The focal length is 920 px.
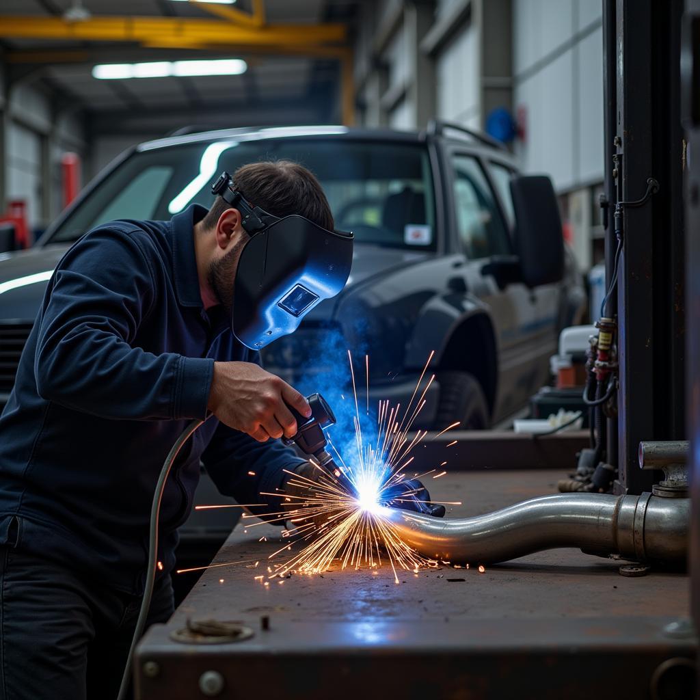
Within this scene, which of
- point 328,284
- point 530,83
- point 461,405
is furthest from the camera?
point 530,83

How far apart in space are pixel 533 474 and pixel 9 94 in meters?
19.5

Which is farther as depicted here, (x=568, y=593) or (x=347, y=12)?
(x=347, y=12)

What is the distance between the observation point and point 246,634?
1.24 m

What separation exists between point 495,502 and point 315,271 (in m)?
0.85

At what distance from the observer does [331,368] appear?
3.20m

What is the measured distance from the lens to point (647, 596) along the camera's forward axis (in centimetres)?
158

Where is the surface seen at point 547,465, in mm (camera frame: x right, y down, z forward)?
(643, 378, 3006)

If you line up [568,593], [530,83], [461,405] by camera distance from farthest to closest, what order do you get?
[530,83] → [461,405] → [568,593]

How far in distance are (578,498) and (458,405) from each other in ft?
6.02

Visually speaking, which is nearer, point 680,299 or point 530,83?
point 680,299

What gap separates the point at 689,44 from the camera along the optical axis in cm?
107

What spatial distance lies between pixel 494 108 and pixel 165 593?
31.1 ft

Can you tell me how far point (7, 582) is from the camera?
1845 mm

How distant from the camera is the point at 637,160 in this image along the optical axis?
6.89ft

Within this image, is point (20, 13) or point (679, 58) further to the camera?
point (20, 13)

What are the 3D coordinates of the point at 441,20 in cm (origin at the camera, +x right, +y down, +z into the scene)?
(125, -448, 1252)

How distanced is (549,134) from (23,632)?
28.1 feet

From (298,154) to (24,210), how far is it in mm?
9644

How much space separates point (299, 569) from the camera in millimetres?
1856

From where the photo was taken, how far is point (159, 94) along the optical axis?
23.6 meters

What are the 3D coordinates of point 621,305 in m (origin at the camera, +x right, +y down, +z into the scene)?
(0.63, -0.10, 2.15)

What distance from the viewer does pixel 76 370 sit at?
1684mm
